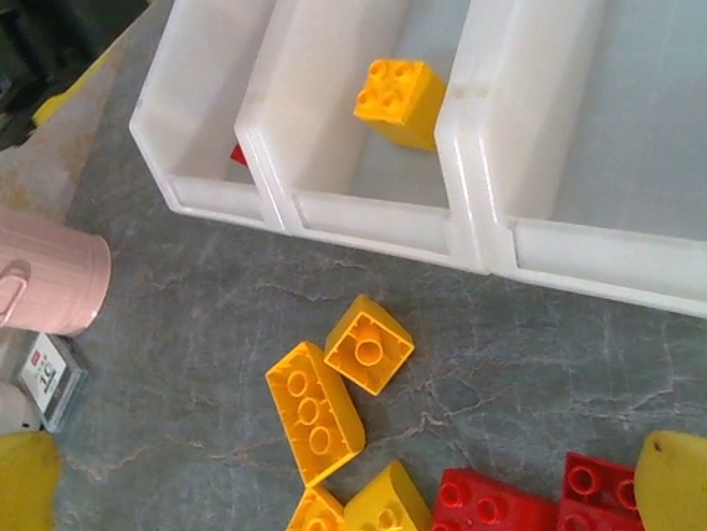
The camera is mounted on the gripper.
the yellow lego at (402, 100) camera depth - 10.9 inches
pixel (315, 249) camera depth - 13.5 inches
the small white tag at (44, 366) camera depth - 19.1 inches
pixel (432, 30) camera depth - 12.8 inches
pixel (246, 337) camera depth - 14.1 inches
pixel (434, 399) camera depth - 10.7 inches
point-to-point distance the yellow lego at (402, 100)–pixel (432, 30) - 3.1 inches
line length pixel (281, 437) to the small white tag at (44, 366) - 10.8 inches
